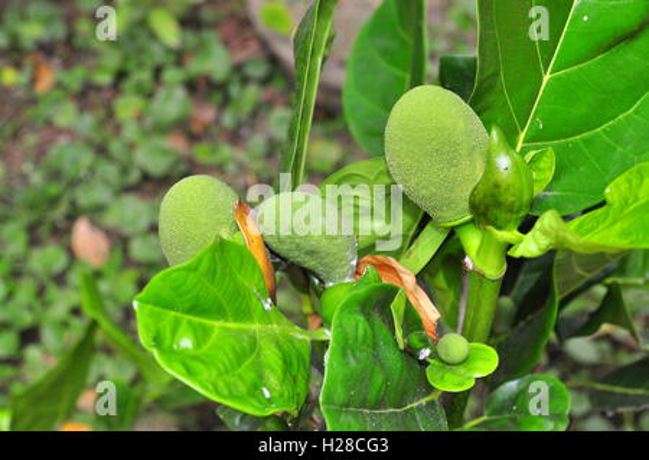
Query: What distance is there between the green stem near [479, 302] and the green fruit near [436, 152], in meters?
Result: 0.085 m.
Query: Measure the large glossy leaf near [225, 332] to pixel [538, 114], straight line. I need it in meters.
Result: 0.178 m.
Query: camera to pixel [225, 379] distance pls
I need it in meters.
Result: 0.494 m.
